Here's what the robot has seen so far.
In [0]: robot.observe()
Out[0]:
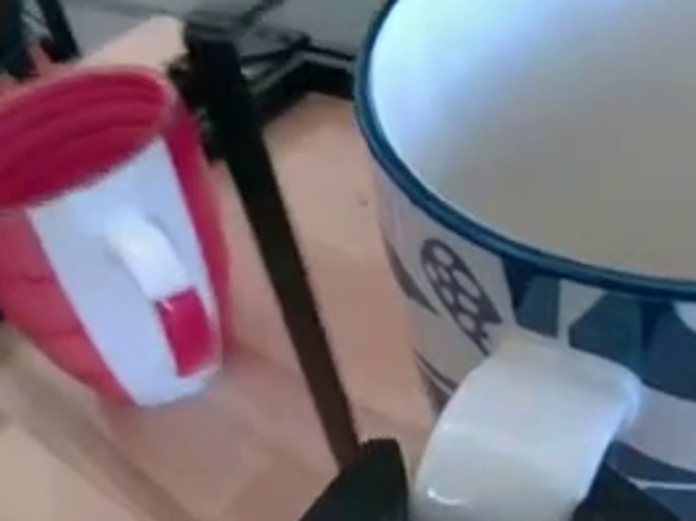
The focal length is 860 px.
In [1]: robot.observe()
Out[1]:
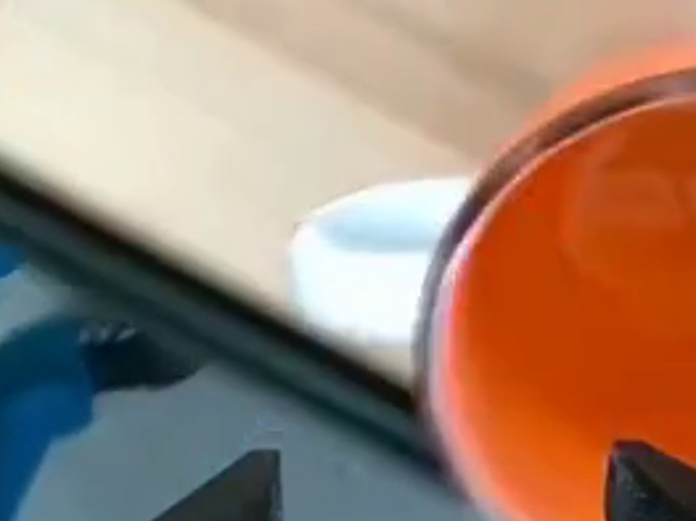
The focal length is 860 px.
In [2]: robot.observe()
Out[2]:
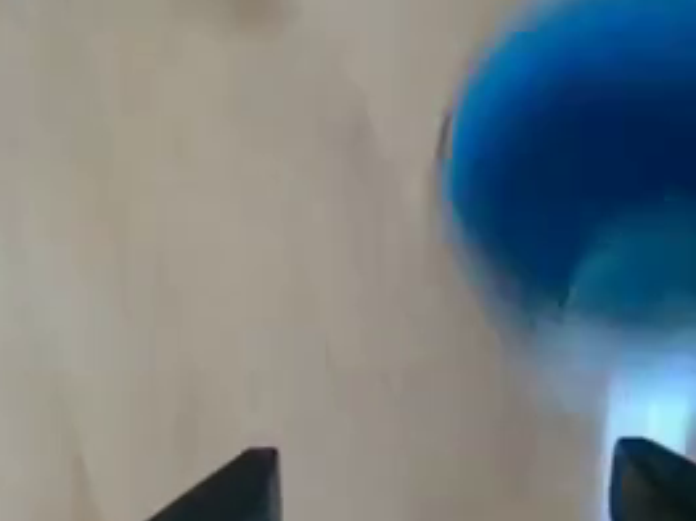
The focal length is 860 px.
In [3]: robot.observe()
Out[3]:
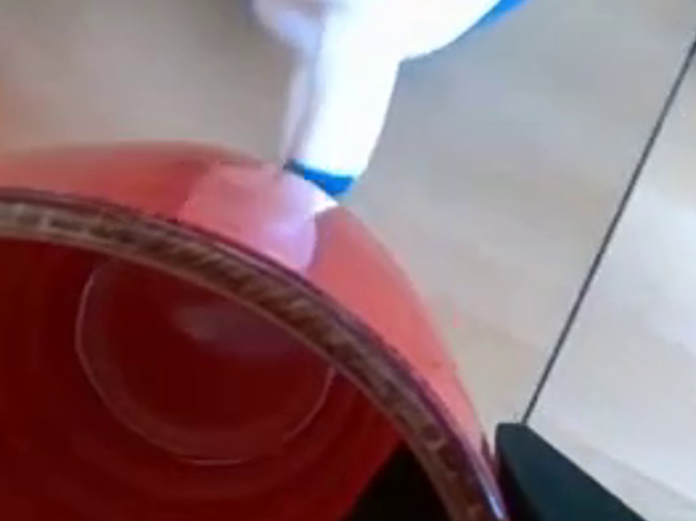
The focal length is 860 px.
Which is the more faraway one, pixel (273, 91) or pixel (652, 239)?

pixel (652, 239)

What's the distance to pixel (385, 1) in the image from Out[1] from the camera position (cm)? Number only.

22.5

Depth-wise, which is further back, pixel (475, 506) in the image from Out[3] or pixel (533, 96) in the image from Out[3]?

pixel (533, 96) in the image from Out[3]

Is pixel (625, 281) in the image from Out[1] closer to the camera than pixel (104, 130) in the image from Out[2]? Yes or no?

Yes.

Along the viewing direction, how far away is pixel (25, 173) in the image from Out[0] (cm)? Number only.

32.1

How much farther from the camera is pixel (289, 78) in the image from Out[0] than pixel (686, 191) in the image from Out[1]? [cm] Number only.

27.5

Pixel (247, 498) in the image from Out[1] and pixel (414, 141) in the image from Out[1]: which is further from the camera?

pixel (414, 141) in the image from Out[1]

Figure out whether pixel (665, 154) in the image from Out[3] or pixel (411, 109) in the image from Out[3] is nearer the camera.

pixel (411, 109) in the image from Out[3]

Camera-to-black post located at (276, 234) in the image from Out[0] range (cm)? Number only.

15.2

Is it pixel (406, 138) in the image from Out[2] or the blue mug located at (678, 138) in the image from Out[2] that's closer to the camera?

blue mug located at (678, 138) in the image from Out[2]

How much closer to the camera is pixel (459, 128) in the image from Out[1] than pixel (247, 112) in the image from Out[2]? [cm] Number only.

8.5

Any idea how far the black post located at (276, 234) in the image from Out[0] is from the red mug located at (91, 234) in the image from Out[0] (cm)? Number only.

12.4

